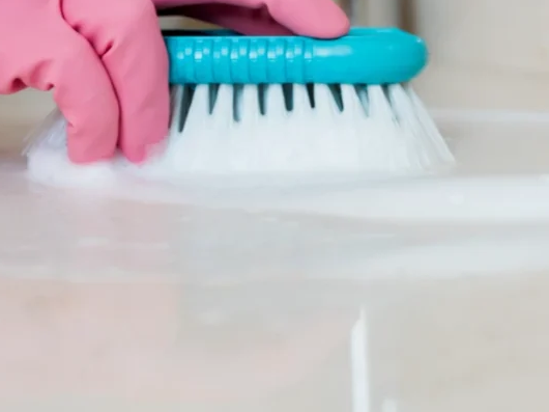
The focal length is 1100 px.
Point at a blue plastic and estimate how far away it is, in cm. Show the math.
Pixel: (294, 58)
Opposite edges: (169, 58), (426, 58)
Span in pixels = 426 - 169 = 257 px
Actual span ≈ 9.0 cm
Depth = focal length * actual span / span in pixels = 1100 * 9.0 / 257 = 38.5 cm
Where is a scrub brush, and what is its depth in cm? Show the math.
Pixel: (277, 111)
Opposite edges: (32, 140), (417, 99)
Span in pixels = sqrt((417 - 32)^2 + (140 - 99)^2) = 387 px
Actual span ≈ 13.5 cm
Depth = focal length * actual span / span in pixels = 1100 * 13.5 / 387 = 38.4 cm
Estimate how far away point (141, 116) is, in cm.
36.9
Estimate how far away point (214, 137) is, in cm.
37.8
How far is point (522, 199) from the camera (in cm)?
32.4
